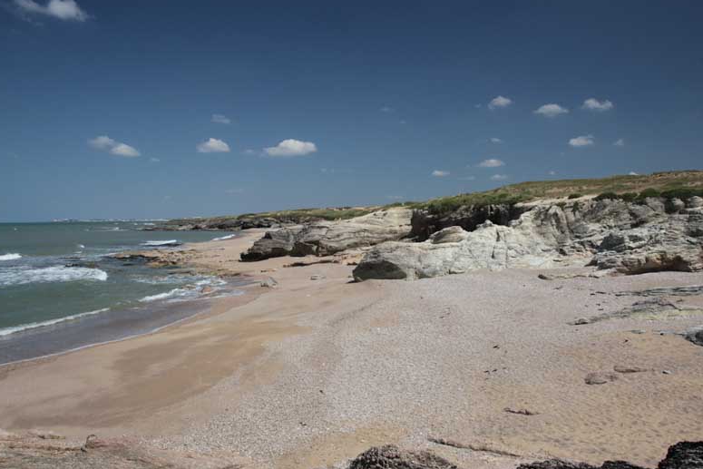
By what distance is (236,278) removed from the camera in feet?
99.1

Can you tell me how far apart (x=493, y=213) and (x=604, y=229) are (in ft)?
32.6

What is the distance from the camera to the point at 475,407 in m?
8.00

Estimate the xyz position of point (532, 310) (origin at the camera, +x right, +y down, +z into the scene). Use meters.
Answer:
(5.99, 2.55, 13.82)

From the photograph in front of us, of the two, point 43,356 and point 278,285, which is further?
point 278,285

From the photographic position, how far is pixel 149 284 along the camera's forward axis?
28.1 meters

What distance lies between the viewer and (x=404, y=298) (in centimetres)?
1704

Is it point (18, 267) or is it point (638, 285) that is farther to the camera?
point (18, 267)

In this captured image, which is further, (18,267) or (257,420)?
(18,267)

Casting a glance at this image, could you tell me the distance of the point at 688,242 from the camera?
56.6ft

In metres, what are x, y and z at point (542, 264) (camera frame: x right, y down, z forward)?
(9.86, 1.58, 21.55)

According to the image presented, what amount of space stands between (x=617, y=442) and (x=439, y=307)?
9212 mm

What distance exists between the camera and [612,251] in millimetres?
18965

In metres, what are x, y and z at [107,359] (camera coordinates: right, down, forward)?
(-7.78, 4.02, 13.37)

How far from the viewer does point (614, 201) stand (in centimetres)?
2358

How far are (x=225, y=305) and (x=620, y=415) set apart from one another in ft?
58.5

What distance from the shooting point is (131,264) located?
38.1 m

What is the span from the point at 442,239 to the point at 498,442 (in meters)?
18.4

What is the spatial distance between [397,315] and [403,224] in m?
28.3

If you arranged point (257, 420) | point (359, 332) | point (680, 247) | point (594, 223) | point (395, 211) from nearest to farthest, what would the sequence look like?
1. point (257, 420)
2. point (359, 332)
3. point (680, 247)
4. point (594, 223)
5. point (395, 211)

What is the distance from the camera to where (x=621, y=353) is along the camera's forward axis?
31.1 ft

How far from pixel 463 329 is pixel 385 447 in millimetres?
8516

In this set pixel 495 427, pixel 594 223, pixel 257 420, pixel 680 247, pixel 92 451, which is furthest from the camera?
pixel 594 223
